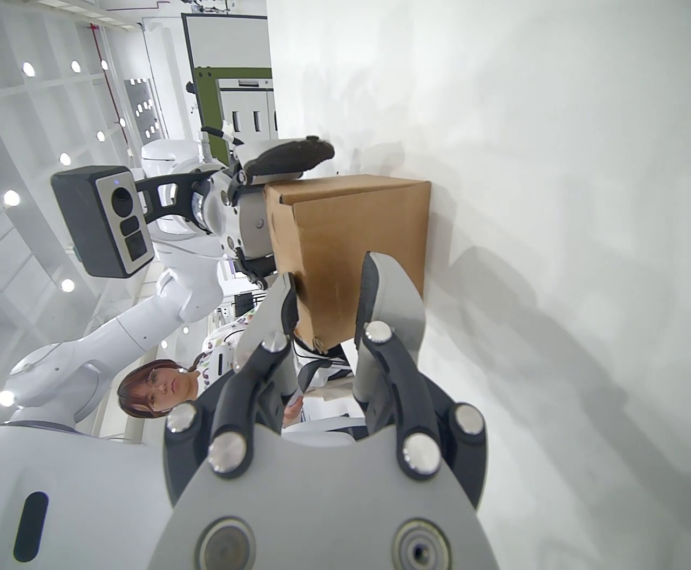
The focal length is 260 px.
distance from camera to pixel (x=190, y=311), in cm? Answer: 49 centimeters.
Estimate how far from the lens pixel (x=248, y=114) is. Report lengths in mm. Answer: Looks like 1365 millimeters.
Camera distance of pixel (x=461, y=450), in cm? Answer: 6 centimeters from the camera.
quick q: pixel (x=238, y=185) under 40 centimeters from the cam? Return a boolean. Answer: True
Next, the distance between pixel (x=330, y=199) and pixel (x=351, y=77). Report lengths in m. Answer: Approximately 0.15 meters.
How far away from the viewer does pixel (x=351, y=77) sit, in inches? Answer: 8 inches.
